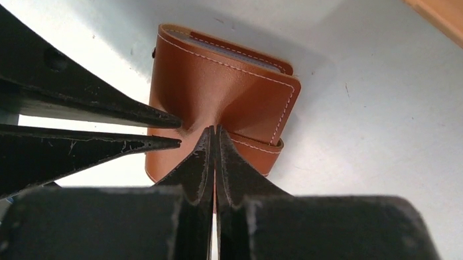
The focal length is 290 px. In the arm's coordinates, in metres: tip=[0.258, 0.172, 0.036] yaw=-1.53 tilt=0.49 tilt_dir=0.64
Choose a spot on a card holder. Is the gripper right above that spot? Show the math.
Card holder: at (222, 84)
Where the gripper would land: (228, 108)
Error right in the image ≈ 0.003 m
Error up in the image ≈ 0.026 m
Image right, in the arm's axes = (cos(yaw), sin(yaw)) = (cos(-1.53), sin(-1.53)) = (0.041, -0.999)
Image up, in the arm's axes = (-sin(yaw), cos(yaw)) = (0.999, 0.041)
Move = error right · image right + error up · image up = 0.003 · (0.041, -0.999) + 0.026 · (0.999, 0.041) = (0.026, -0.002) m
Target = tip + move = (0.258, 0.172) + (0.026, -0.002) = (0.284, 0.170) m
Length of the move = √(0.026² + (-0.002)²) = 0.026 m
Lined up (within 0.02 m)? 0.026 ≥ 0.02, so no
